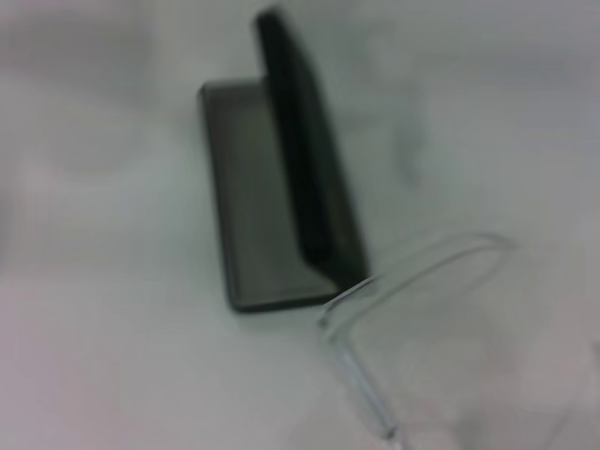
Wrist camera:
Find the case. Give the pixel, then the depth in centimeters. Answer: (x=248, y=197), 36.3 cm
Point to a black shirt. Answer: This image doesn't seem to have a black shirt in it.
what depth is the spot at pixel (x=272, y=269) at
Reply in plain English. Answer: The distance from the camera to the spot at pixel (x=272, y=269) is 34.3 cm.
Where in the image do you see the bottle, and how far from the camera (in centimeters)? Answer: I don't see a bottle.
